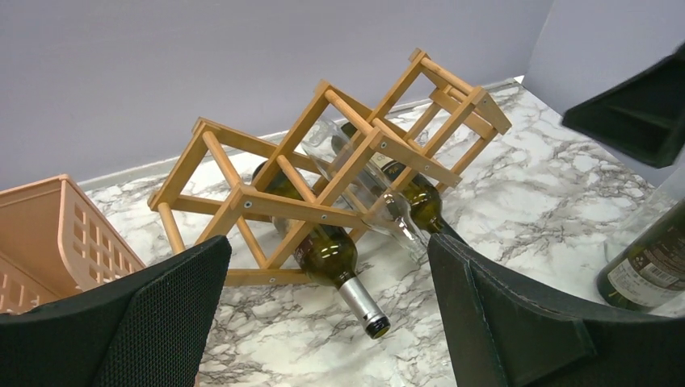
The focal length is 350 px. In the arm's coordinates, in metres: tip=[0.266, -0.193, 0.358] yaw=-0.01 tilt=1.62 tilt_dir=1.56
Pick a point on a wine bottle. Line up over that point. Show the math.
Wine bottle: pixel (324, 254)
Where the gripper would land: below the picture
Offset right in the picture ≈ -0.012 m
Offset up in the picture ≈ 0.150 m
Picture right, in the arm's axes = (cos(yaw), sin(yaw)) = (cos(-0.01), sin(-0.01)) = (1.000, -0.010)
Picture up, in the arm's axes = (-sin(yaw), cos(yaw)) = (0.010, 1.000)
Move = offset right · picture right + offset up · picture up = -0.012 · (1.000, -0.010) + 0.150 · (0.010, 1.000) = (-0.011, 0.150) m
Goal = tip + move = (0.266, -0.193) + (-0.011, 0.150) = (0.255, -0.043) m
Distance to move = √((-0.011)² + 0.150²) = 0.150 m
Already lined up (within 0.02 m)? 0.150 ≥ 0.02, so no
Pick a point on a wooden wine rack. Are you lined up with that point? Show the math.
Wooden wine rack: pixel (250, 205)
Where the gripper would land: below the picture
Offset right in the picture ≈ -0.074 m
Offset up in the picture ≈ 0.122 m
Picture right, in the arm's axes = (cos(yaw), sin(yaw)) = (cos(-0.01), sin(-0.01)) = (1.000, -0.010)
Picture up, in the arm's axes = (-sin(yaw), cos(yaw)) = (0.010, 1.000)
Move = offset right · picture right + offset up · picture up = -0.074 · (1.000, -0.010) + 0.122 · (0.010, 1.000) = (-0.073, 0.123) m
Goal = tip + move = (0.266, -0.193) + (-0.073, 0.123) = (0.193, -0.070) m
Distance to move = √((-0.073)² + 0.123²) = 0.143 m
Lined up (within 0.02 m)? 0.143 ≥ 0.02, so no
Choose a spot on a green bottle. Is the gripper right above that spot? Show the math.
Green bottle: pixel (422, 193)
Where the gripper would land: below the picture
Offset right in the picture ≈ 0.121 m
Offset up in the picture ≈ 0.244 m
Picture right, in the arm's axes = (cos(yaw), sin(yaw)) = (cos(-0.01), sin(-0.01)) = (1.000, -0.010)
Picture up, in the arm's axes = (-sin(yaw), cos(yaw)) = (0.010, 1.000)
Move = offset right · picture right + offset up · picture up = 0.121 · (1.000, -0.010) + 0.244 · (0.010, 1.000) = (0.123, 0.243) m
Goal = tip + move = (0.266, -0.193) + (0.123, 0.243) = (0.389, 0.050) m
Distance to move = √(0.123² + 0.243²) = 0.272 m
Lined up (within 0.02 m)? 0.272 ≥ 0.02, so no
